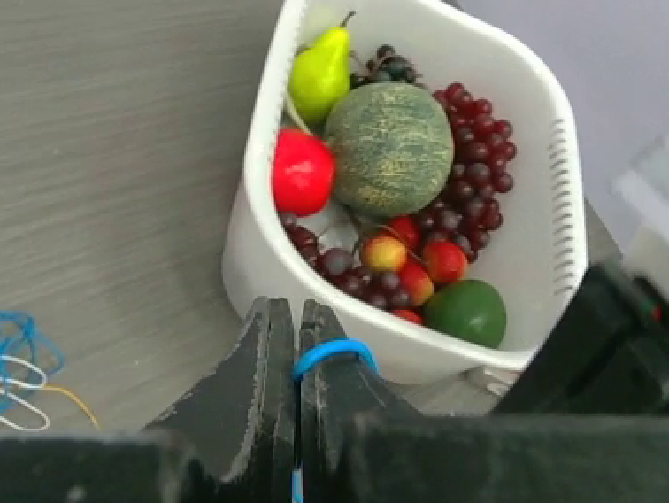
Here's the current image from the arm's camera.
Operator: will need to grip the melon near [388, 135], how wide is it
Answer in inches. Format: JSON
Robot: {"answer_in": 4.0}
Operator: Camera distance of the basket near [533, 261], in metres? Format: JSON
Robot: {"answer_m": 0.590}
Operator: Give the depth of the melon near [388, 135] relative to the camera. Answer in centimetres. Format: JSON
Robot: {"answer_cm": 57.4}
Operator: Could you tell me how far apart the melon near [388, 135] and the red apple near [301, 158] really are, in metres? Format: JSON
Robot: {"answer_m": 0.074}
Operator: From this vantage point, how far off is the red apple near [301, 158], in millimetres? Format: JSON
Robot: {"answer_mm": 566}
